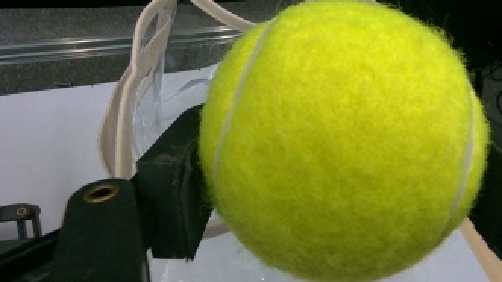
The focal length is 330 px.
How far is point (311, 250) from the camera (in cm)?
6.4
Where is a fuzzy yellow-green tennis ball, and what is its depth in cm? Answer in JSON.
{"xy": [345, 129], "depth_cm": 5.8}
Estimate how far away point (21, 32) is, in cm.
115.6
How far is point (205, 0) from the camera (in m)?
0.240
